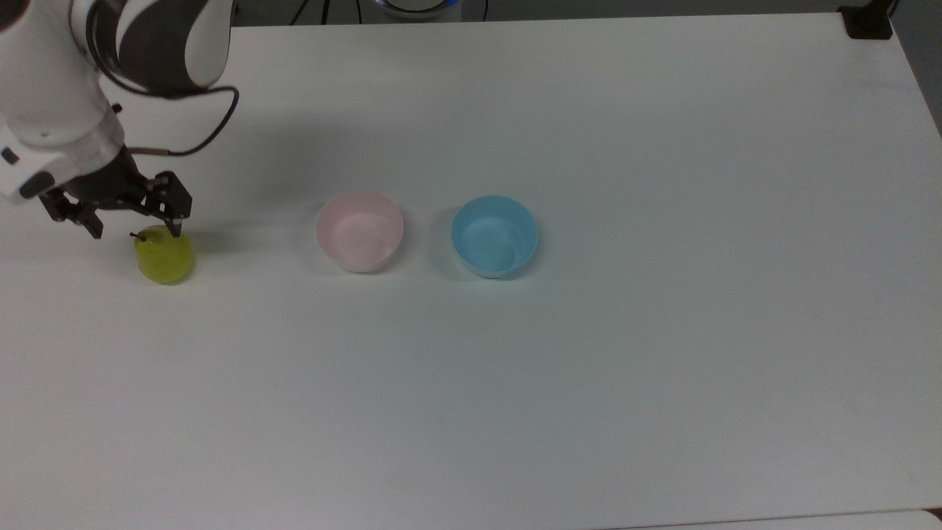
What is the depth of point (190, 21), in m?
0.559
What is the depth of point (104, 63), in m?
0.590
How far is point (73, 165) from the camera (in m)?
0.618
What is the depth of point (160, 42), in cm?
55.3
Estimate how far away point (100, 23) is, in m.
0.558
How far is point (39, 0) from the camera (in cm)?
51.5
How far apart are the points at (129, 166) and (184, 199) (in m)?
0.085
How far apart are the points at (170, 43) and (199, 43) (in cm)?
2.4
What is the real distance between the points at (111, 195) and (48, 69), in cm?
17.5
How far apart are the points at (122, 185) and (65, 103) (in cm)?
13.3
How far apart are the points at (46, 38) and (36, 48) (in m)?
0.012
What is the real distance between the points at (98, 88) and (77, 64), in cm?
5.3
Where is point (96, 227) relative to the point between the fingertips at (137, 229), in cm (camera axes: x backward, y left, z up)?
1.9, 4.1, 0.1
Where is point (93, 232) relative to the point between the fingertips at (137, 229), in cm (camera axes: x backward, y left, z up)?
2.2, 4.2, -0.5
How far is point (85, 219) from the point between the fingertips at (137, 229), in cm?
5.8
